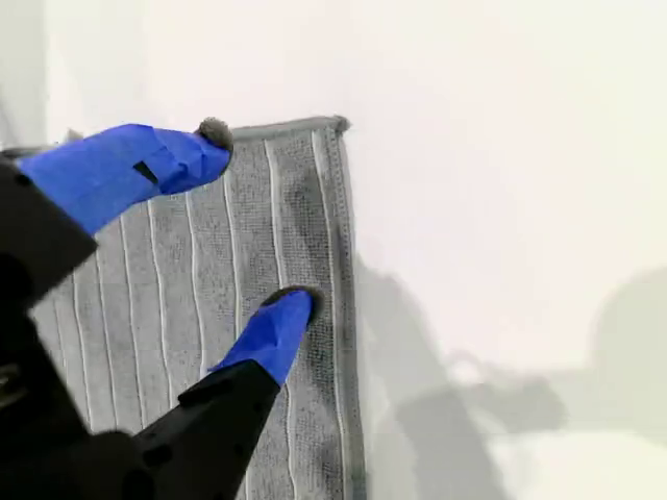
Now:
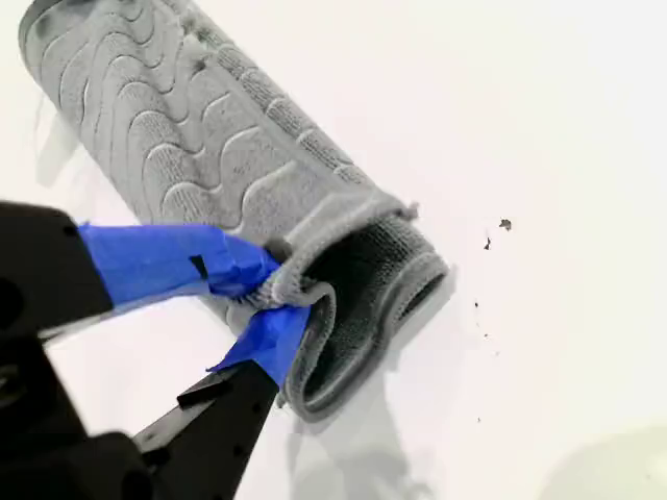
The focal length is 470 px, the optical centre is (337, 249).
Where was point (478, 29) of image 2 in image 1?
out of view
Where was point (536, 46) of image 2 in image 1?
out of view
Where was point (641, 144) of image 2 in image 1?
out of view
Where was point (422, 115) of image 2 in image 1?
out of view
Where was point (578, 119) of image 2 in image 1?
out of view
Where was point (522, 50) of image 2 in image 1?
out of view
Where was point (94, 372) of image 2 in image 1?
out of view
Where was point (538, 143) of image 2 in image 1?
out of view
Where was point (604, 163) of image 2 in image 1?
out of view
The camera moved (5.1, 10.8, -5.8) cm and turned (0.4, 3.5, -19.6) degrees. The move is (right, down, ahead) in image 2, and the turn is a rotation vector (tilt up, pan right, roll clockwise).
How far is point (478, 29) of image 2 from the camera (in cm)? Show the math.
Same point in image 1: out of view, so can't triangulate
Estimated depth ≈ 16.2 cm
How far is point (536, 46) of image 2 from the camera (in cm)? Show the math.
Same point in image 1: out of view, so can't triangulate
Estimated depth ≈ 15.3 cm
